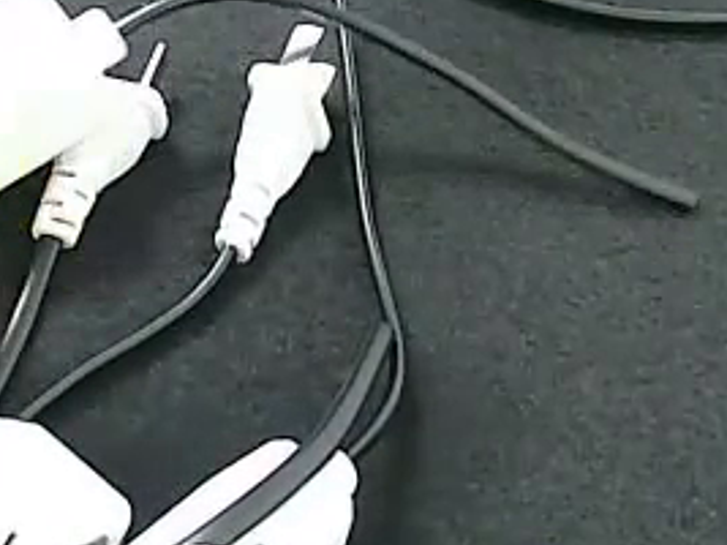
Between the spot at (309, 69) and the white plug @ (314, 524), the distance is 109 mm.
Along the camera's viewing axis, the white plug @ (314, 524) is 190 mm out.
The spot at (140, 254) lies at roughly 246 mm from the camera.
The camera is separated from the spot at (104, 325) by 236 mm.
